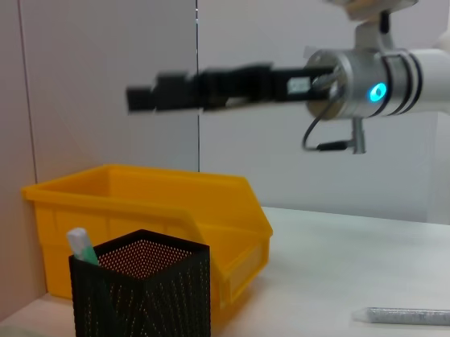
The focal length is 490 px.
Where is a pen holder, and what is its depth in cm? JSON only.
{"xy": [146, 314], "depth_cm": 31.6}
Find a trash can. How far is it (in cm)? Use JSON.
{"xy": [162, 209], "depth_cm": 43.3}
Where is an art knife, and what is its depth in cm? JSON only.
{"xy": [423, 318], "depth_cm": 47.4}
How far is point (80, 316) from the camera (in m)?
0.35
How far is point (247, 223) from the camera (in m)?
0.55
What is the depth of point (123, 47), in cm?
63.1
